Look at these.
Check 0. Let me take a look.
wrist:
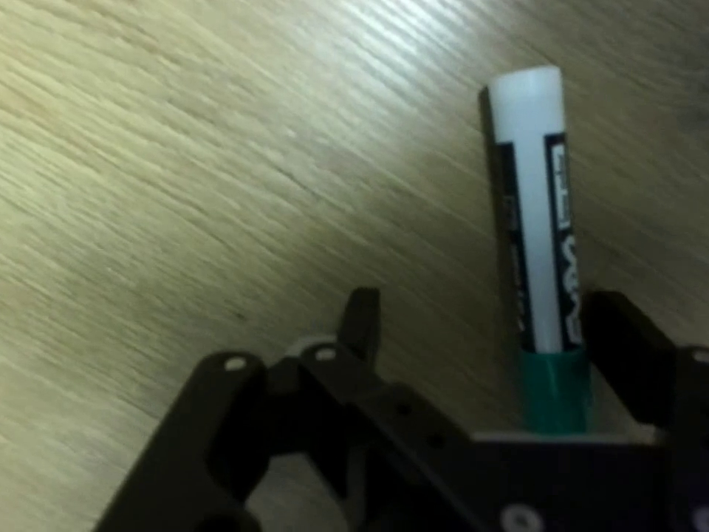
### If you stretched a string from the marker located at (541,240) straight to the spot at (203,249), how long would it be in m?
0.100 metres.

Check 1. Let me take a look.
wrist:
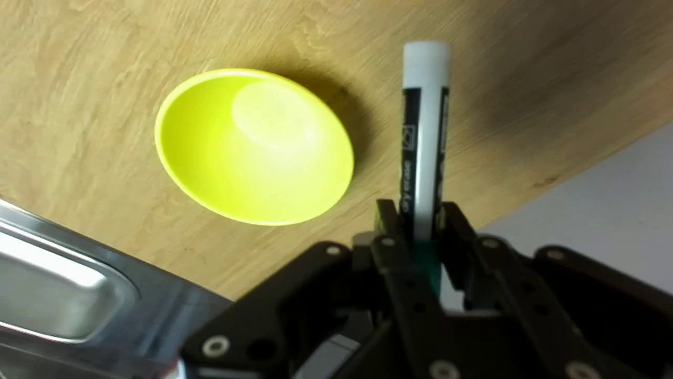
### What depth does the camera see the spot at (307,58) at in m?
0.351 metres.

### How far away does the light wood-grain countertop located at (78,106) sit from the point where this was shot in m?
0.394 metres.

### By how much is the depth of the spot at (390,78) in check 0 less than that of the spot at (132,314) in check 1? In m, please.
0.526 metres.

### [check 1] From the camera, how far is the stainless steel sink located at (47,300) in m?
0.674 metres.

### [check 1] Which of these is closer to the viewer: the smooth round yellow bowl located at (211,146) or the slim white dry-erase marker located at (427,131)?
The slim white dry-erase marker.

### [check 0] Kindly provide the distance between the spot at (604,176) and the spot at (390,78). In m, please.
0.071 metres.

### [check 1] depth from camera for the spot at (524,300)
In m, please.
0.092 metres.

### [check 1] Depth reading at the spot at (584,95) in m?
0.361 metres.

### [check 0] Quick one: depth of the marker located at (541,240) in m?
0.147 metres.

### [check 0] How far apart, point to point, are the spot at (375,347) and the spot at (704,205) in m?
0.111 metres.

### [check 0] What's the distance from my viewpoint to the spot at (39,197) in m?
0.165 metres.

